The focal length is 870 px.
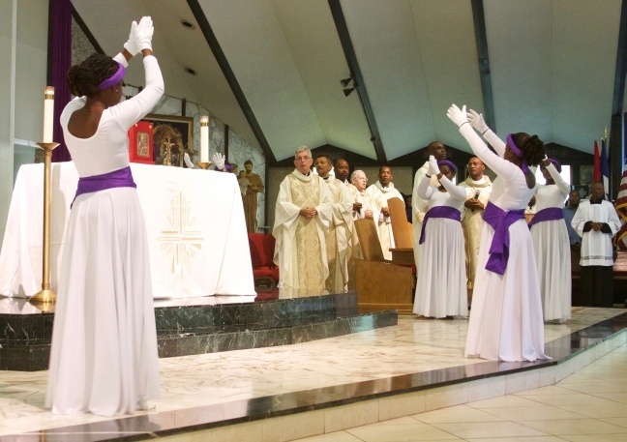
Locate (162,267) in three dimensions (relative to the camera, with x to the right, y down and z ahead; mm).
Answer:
(-1231, 378, 7078)

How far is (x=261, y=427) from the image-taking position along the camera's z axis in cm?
409

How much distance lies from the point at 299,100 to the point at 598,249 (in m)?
8.59

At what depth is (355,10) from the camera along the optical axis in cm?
1594

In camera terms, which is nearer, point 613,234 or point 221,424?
point 221,424

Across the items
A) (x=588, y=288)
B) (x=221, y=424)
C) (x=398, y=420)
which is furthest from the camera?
(x=588, y=288)

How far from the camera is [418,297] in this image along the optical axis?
9.79m

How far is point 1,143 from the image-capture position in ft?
28.7

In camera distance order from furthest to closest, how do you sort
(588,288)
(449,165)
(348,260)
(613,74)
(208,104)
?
(208,104) → (613,74) → (588,288) → (348,260) → (449,165)

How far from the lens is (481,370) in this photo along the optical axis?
5.60m

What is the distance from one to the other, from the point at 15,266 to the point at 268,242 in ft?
20.8

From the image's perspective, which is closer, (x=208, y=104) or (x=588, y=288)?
(x=588, y=288)

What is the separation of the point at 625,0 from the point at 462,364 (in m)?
10.7

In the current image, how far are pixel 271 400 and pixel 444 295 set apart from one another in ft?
18.3

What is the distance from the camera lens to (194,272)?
7.34 m

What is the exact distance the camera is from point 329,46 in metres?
17.2

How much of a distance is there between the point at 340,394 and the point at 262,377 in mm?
810

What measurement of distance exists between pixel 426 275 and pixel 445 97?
9663mm

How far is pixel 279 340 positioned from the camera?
692cm

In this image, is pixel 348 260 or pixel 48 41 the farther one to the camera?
pixel 48 41

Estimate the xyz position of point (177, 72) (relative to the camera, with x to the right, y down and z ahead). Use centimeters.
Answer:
(-291, -319, 1862)

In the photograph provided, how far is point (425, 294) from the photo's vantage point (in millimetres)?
9711

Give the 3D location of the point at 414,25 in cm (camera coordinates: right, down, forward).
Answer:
(193, -373, 1664)
